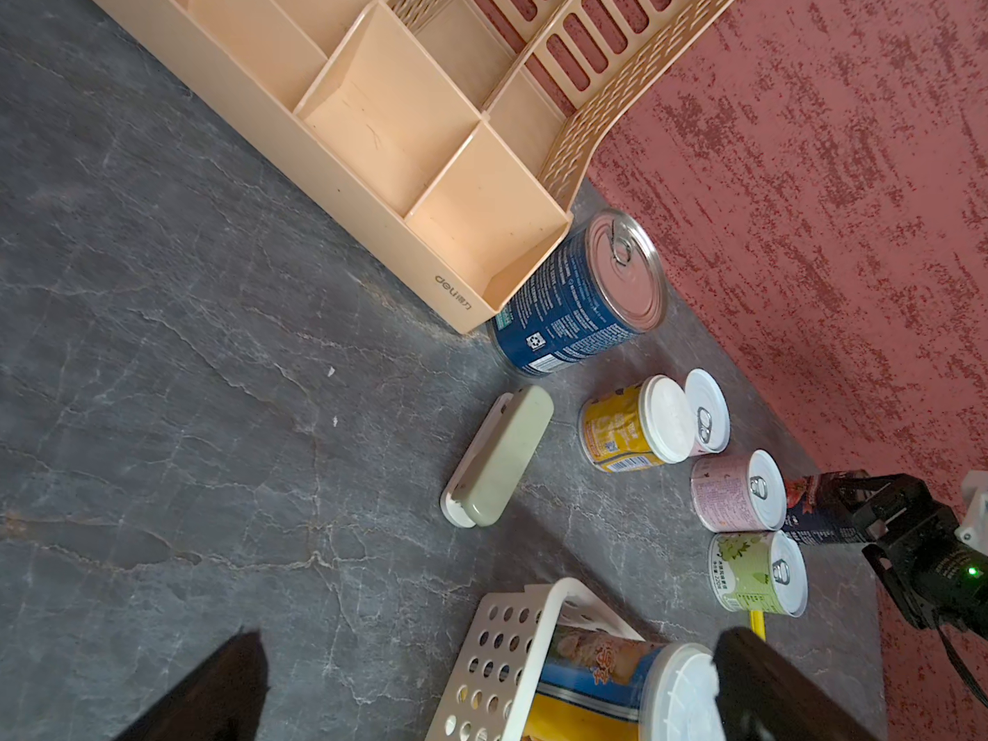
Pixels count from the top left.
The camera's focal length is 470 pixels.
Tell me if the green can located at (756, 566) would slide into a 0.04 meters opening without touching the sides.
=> no
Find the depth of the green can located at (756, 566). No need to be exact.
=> approximately 45 centimeters
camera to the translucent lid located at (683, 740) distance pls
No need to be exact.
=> approximately 19 centimeters
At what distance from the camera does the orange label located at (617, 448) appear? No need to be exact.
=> approximately 39 centimeters
